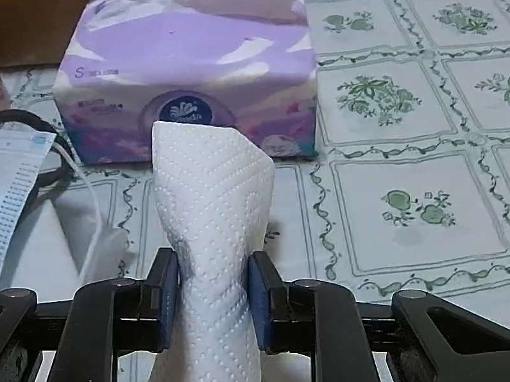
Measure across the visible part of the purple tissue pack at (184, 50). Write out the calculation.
Real size ~ 13.1 cm
Endpoints: (63, 55), (313, 46)
Size in the image = sqrt((313 - 63)**2 + (55 - 46)**2) = 250 px
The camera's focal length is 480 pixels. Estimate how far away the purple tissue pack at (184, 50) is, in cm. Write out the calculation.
Distance from the camera = focal length * real size / size in the image = 480 * 13.1 / 250 = 25.2 cm
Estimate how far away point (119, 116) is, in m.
0.244
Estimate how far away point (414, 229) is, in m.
0.218
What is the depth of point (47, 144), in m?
0.219
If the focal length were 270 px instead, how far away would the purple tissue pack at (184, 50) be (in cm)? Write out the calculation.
Distance from the camera = focal length * real size / size in the image = 270 * 13.1 / 250 = 14.1 cm
